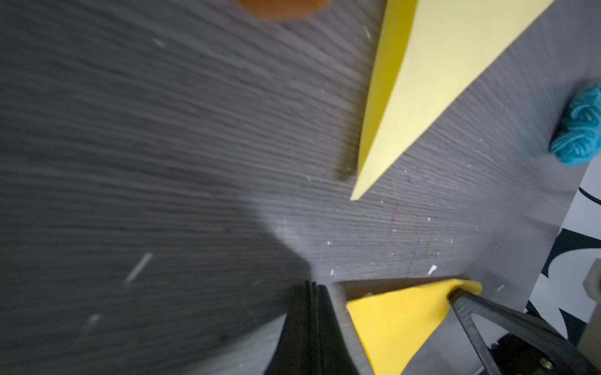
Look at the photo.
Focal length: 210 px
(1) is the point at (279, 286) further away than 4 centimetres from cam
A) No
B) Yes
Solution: B
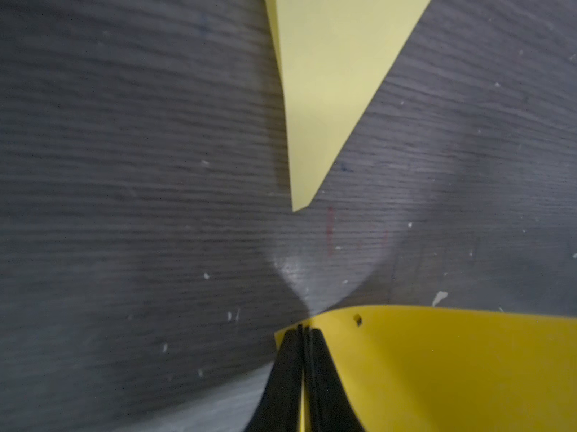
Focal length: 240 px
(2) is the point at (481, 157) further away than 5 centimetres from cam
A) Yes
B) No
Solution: A
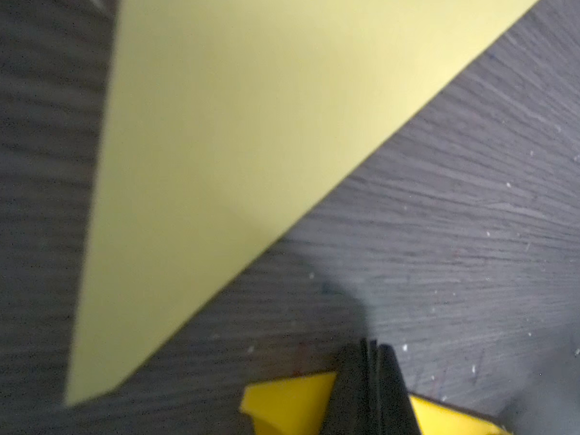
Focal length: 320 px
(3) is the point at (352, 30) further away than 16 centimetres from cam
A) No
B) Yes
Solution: A
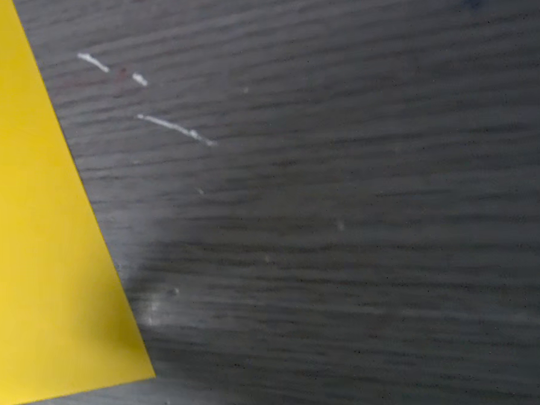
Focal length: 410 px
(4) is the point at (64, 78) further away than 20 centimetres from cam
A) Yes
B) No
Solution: B
